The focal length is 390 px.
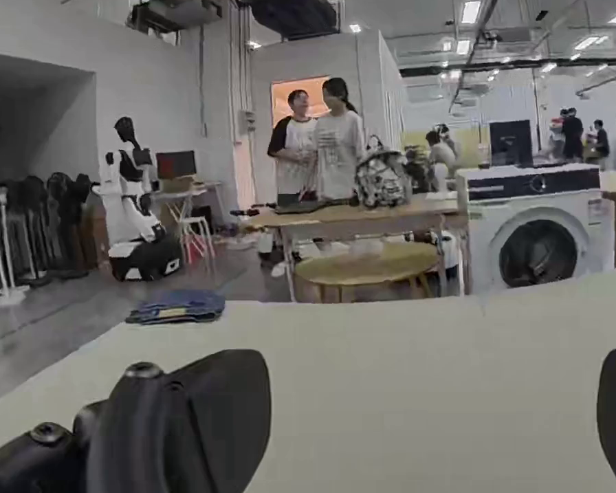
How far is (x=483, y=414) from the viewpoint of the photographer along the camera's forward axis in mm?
548

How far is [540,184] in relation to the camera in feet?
4.375

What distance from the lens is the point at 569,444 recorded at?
42.3cm

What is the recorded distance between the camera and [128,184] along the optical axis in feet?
12.174

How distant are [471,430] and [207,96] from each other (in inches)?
256.93

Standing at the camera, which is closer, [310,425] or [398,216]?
[310,425]

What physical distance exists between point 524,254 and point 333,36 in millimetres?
5831

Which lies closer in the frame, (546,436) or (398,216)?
(546,436)

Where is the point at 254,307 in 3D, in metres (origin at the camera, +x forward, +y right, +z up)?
(1.185, -0.163, -0.183)

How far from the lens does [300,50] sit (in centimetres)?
624.4

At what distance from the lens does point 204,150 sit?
6.320 metres

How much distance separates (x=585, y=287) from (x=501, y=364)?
1.468 ft

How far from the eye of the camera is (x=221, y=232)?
5.906 meters

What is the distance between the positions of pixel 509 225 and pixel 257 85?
610.5cm

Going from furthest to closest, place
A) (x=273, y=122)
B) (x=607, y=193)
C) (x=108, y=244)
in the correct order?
(x=273, y=122)
(x=108, y=244)
(x=607, y=193)

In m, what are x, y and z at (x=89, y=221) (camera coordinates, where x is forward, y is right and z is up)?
(4.464, -2.701, 0.187)

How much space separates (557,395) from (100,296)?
381.8 centimetres

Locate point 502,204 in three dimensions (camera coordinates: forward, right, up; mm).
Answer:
(1399, 757, 152)

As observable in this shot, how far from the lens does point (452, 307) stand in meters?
0.987

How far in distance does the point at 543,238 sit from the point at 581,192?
10.13 inches

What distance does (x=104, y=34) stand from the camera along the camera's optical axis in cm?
441.9

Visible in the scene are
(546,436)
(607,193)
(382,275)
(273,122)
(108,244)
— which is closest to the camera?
(546,436)

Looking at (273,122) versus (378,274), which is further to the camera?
(273,122)
